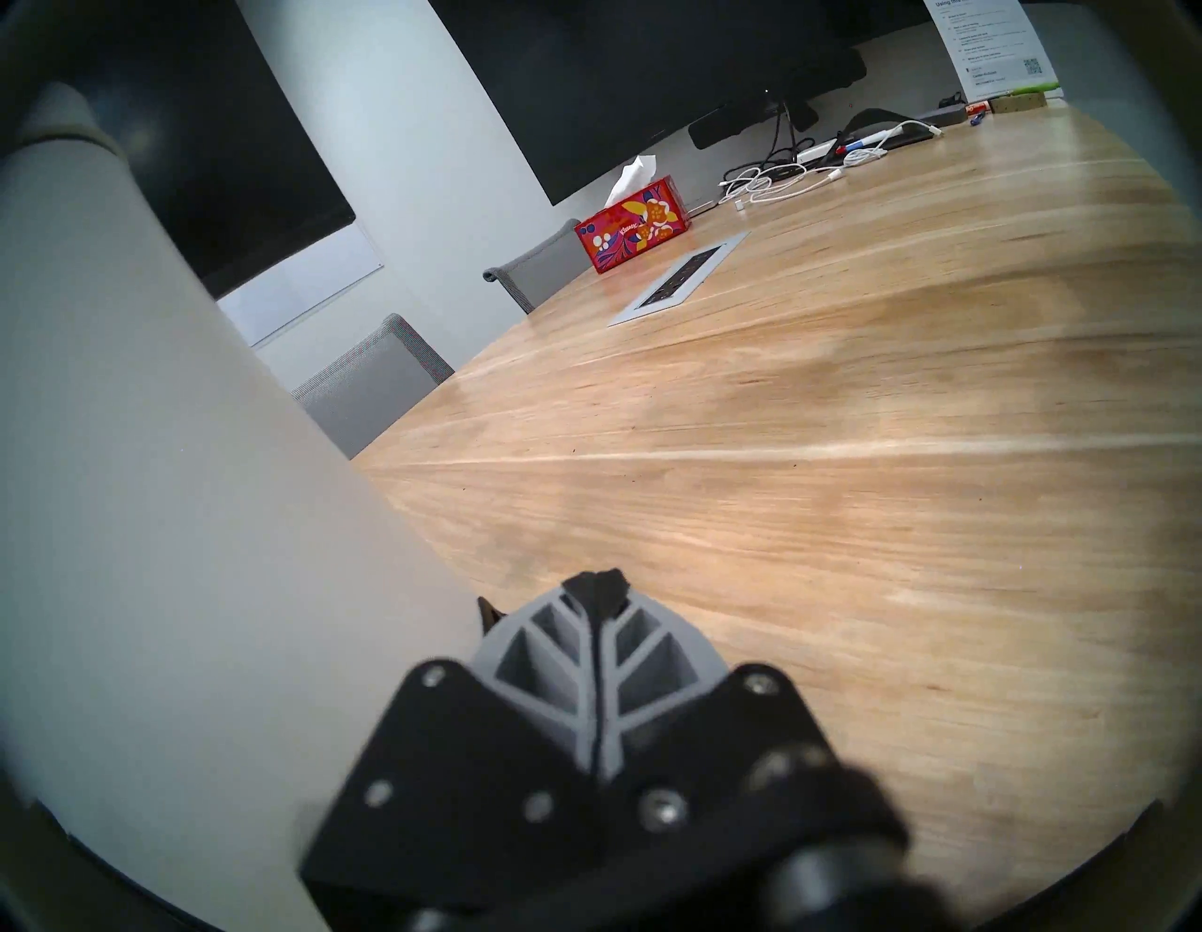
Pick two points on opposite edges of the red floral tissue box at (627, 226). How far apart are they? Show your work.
Physical size ≈ 23.3 cm
Endpoints: (585, 248), (680, 200)
Size in pixels = √((680 − 585)² + (248 − 200)²) = 106 px
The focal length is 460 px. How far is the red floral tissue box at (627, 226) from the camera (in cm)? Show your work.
Depth = focal length × physical size ÷ size in pixels = 460 × 23.3 ÷ 106 = 101.1 cm
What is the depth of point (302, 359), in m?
2.26
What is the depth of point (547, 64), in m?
1.18
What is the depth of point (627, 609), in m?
0.10
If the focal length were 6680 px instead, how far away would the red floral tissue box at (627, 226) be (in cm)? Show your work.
Depth = focal length × physical size ÷ size in pixels = 6680 × 23.3 ÷ 106 = 1468.3 cm
